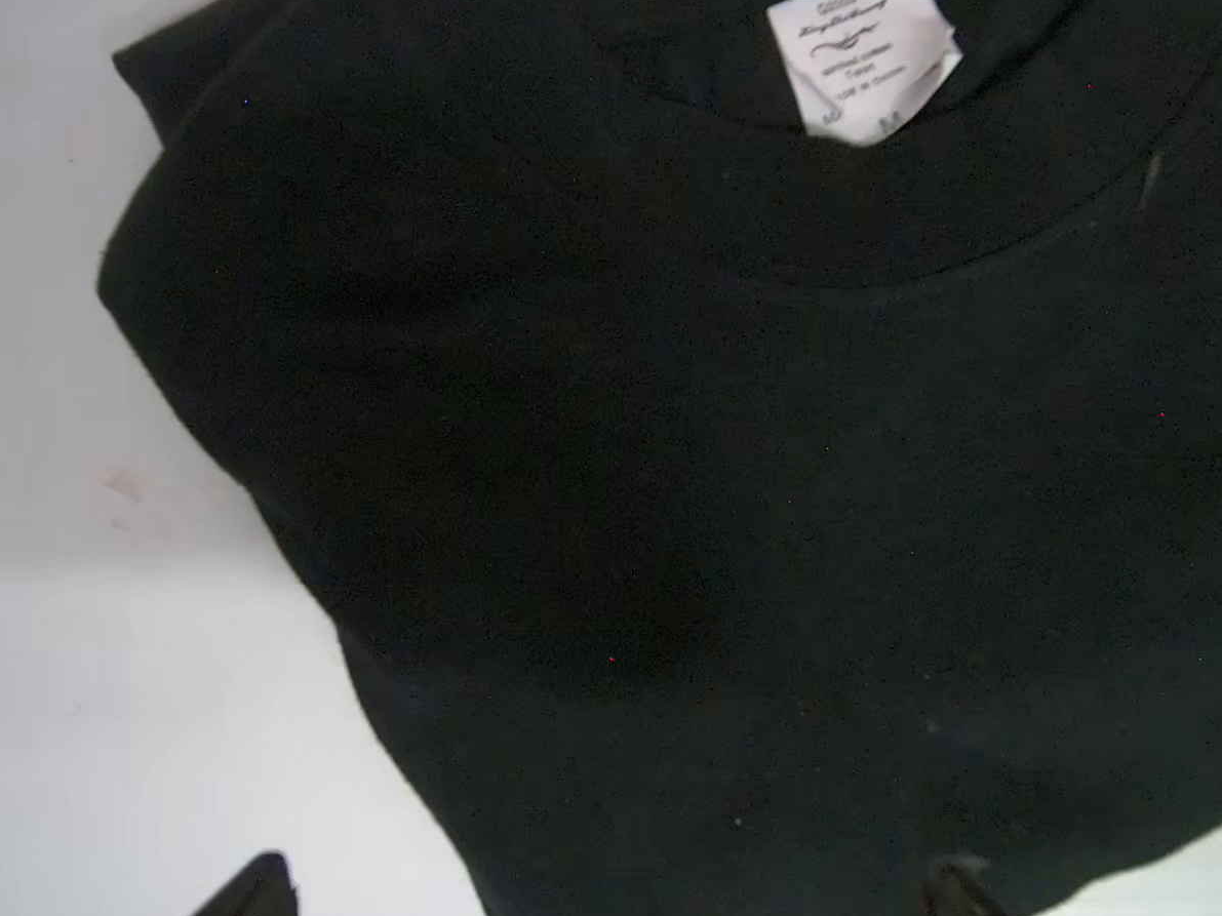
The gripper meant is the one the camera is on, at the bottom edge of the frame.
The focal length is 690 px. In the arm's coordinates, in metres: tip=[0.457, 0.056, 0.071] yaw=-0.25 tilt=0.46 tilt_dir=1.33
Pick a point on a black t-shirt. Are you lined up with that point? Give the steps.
Black t-shirt: at (844, 508)
Where the gripper would land: (616, 761)
Offset right in the image ≈ 0.047 m
Offset up in the image ≈ 0.048 m
Image right, in the arm's axes = (cos(yaw), sin(yaw)) = (cos(-0.25), sin(-0.25)) = (0.969, -0.247)
Image up, in the arm's axes = (-sin(yaw), cos(yaw)) = (0.247, 0.969)
Move = offset right × image right + offset up × image up = 0.047 × (0.969, -0.247) + 0.048 × (0.247, 0.969) = (0.057, 0.035) m
Target = tip + move = (0.457, 0.056) + (0.057, 0.035) = (0.514, 0.091) m
Length of the move = √(0.057² + 0.035²) = 0.067 m
Lined up (within 0.02 m)? 0.067 ≥ 0.02, so no
